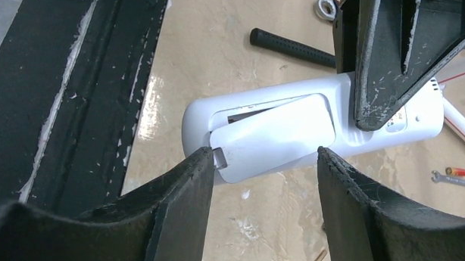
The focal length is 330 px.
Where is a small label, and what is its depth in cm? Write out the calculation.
Location: (397, 124)
Endpoints: (389, 132), (406, 115)
Apparent span = sqrt((406 - 389)**2 + (132 - 115)**2) = 24 px
True span ~ 1.3 cm
Depth = focal length * true span / apparent span = 330 * 1.3 / 24 = 17.9 cm
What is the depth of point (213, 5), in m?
0.359
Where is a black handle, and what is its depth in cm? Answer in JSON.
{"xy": [265, 39], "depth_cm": 36.2}
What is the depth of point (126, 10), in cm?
30.9
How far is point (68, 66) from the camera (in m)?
0.266
